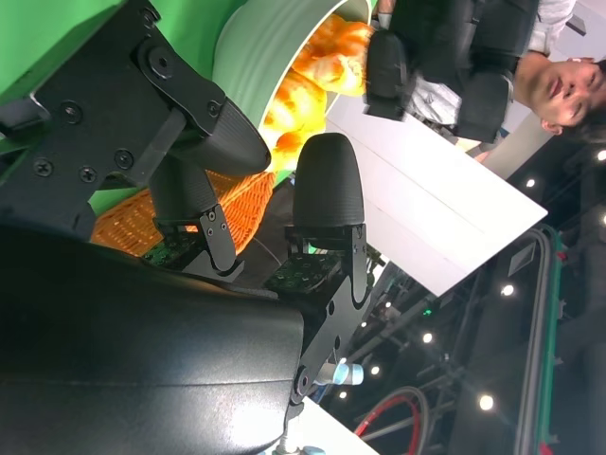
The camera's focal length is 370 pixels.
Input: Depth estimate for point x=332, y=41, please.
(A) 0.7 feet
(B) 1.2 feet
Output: (B)
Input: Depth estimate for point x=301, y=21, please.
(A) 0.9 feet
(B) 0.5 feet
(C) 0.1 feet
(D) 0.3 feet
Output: (A)
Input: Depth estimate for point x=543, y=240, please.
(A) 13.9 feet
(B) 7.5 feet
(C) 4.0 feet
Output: (A)
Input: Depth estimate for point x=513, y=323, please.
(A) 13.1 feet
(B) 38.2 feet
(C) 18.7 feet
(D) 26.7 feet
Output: (A)
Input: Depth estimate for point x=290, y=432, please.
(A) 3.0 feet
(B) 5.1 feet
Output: (B)
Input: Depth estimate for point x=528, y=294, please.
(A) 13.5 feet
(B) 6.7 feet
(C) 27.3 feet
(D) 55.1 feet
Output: (A)
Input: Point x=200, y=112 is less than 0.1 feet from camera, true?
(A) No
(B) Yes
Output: (A)
